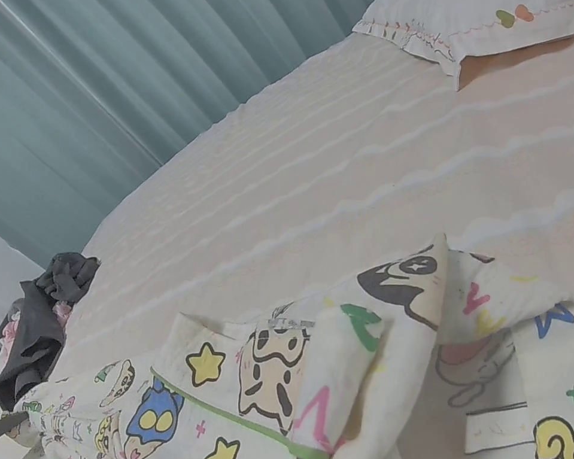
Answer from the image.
**Question:** Camera-to-pixel (563,212) range (cm)?
**Answer:** 13.7 cm

**Question:** How far is pixel (420,408) from where the picture was taken (cm)?
**Answer:** 10.9 cm

**Question:** How far away from the viewer does pixel (125,200) sit (cm)?
**Answer:** 151.0 cm

**Question:** is the camera less than 30 cm away from pixel (480,240)
**Answer:** yes

**Question:** How far is pixel (165,62) from me, looking through this camera (cm)?
**Answer:** 144.1 cm

**Question:** Tell me the distance from the camera to pixel (125,179). [cm]
**Answer:** 182.9 cm

**Question:** Estimate how far pixel (420,408) lies from pixel (480,240) in the physical scene. [cm]
**Answer:** 9.8 cm

**Question:** What's the camera depth reading for pixel (352,265) (cm)?
**Answer:** 20.2 cm

